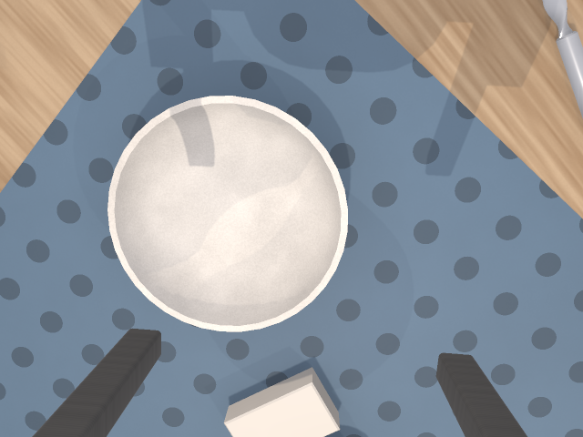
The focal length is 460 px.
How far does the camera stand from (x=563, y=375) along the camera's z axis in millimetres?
239

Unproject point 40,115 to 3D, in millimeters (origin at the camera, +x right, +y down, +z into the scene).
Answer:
(-121, -50, 223)

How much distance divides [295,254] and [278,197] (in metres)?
0.03

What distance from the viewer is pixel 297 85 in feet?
0.70

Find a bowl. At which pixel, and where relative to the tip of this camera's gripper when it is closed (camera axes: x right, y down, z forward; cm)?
(228, 213), offset (-3.3, -4.4, 8.2)

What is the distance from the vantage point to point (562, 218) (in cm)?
22.1

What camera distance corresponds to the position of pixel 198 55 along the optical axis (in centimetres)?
21.3

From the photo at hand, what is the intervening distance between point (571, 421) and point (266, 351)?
16.6 centimetres

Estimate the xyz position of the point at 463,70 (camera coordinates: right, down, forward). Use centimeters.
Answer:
(7.8, -6.7, 20.9)

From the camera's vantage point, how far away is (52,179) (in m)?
0.23

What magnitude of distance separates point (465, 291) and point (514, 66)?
4.27 inches

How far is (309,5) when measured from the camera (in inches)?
8.11

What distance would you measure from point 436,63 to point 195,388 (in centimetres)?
20.5

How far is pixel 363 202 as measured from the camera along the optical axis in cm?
22.4

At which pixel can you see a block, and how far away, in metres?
[285,411], 0.233 metres

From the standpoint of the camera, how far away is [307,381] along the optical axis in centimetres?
23.2

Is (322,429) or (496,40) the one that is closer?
(496,40)

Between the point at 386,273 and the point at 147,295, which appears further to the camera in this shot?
the point at 386,273
